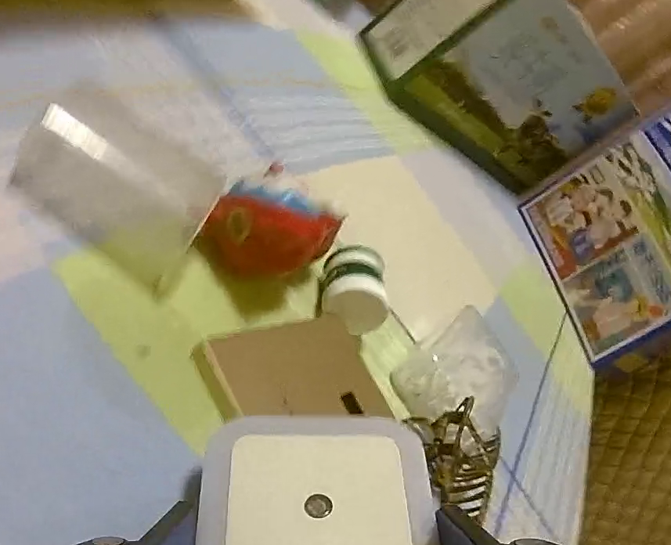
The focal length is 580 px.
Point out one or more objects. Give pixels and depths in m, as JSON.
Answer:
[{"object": "square white night light", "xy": [314, 524], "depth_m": 0.117}]

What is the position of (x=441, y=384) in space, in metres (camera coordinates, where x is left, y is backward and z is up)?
(-0.051, -0.273, -0.053)

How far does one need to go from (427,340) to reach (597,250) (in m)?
0.403

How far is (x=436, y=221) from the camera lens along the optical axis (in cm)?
44.9

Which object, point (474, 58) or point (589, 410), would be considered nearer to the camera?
point (589, 410)

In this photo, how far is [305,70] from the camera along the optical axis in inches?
17.31

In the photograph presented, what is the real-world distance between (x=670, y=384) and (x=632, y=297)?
0.573 ft

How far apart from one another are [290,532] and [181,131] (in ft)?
0.659

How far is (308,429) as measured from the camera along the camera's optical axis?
13.7 centimetres

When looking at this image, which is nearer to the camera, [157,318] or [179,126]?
[157,318]

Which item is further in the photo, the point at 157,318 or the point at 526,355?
the point at 526,355

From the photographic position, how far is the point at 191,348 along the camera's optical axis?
0.605 feet

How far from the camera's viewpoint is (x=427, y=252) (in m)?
0.398

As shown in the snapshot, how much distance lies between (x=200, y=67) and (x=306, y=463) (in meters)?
0.258

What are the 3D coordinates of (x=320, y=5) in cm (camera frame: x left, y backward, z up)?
(1.4, -60.2, 29.7)

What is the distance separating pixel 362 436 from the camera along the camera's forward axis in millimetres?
135

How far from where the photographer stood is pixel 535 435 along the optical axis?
14.17 inches

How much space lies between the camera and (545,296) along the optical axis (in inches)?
22.82
